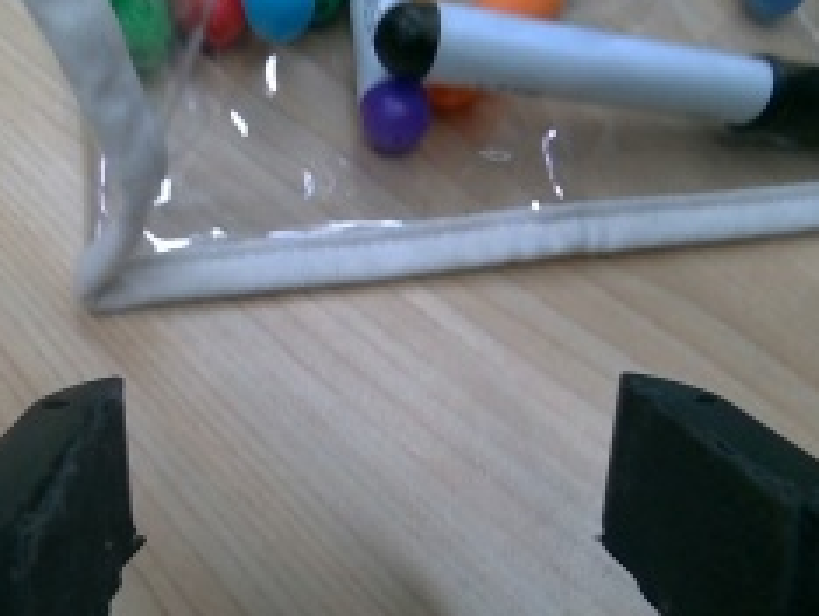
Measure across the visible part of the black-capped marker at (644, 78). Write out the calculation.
True size ≈ 1.3 cm
Edge pixels: (640, 105), (650, 39)
Size in the image = √((650 − 640)² + (105 − 39)²) = 67 px
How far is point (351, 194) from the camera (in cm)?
16.5
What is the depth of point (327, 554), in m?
0.130
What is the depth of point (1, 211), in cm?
15.2
